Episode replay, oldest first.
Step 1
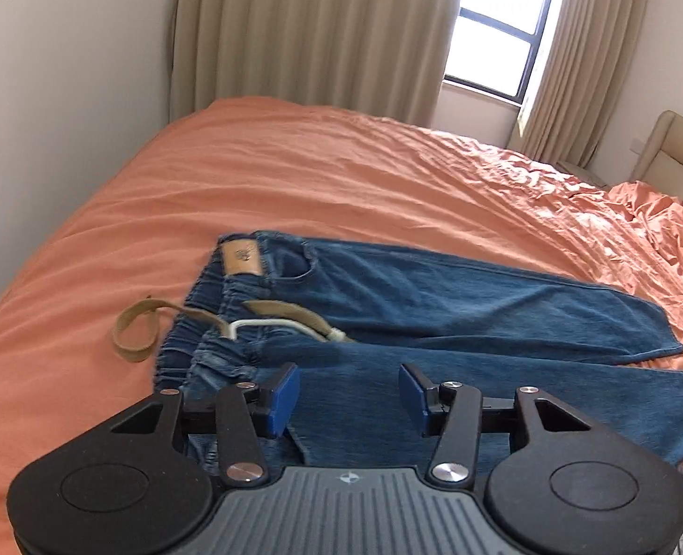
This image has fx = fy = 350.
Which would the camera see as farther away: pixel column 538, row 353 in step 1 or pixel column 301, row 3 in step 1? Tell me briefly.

Pixel column 301, row 3 in step 1, I'd say.

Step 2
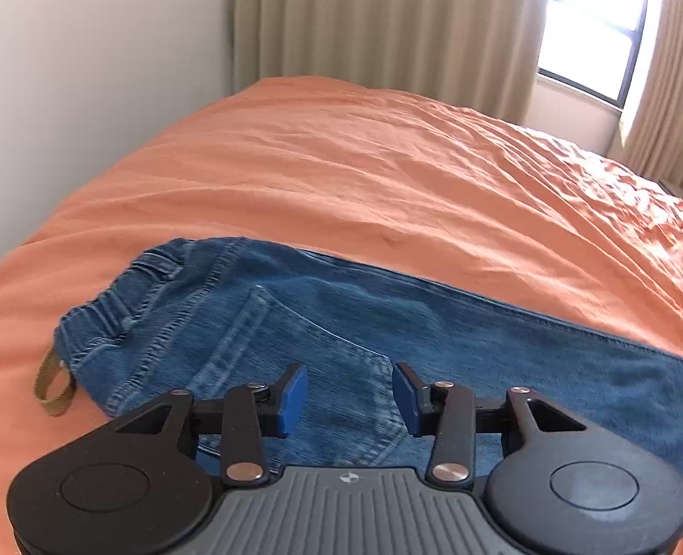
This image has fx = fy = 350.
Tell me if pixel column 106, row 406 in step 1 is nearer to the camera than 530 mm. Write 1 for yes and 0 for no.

1

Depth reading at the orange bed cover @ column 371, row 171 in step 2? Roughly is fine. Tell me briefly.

That's 511 mm.

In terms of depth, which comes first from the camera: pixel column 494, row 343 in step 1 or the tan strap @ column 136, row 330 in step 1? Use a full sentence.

The tan strap @ column 136, row 330 in step 1 is in front.

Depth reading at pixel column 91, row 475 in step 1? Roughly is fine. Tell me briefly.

Roughly 48 mm from the viewpoint.

